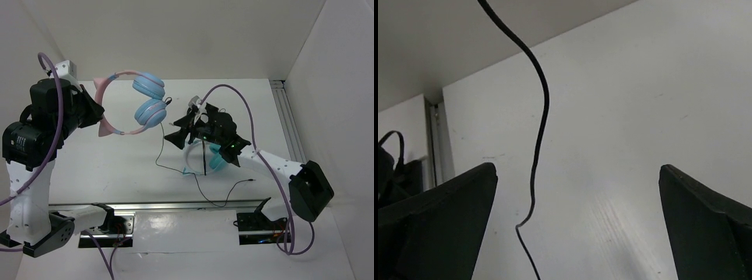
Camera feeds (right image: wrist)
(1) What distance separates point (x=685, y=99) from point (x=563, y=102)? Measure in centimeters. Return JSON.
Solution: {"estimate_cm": 22.0}
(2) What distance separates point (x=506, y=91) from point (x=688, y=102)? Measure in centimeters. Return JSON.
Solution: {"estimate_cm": 35.7}
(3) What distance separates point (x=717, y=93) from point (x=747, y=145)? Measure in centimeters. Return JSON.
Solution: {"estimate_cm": 10.9}
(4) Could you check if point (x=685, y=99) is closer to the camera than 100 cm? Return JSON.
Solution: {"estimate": true}
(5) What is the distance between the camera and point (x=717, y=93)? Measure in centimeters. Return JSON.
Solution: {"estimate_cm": 48.6}
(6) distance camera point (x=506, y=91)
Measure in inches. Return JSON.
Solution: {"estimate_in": 25.0}
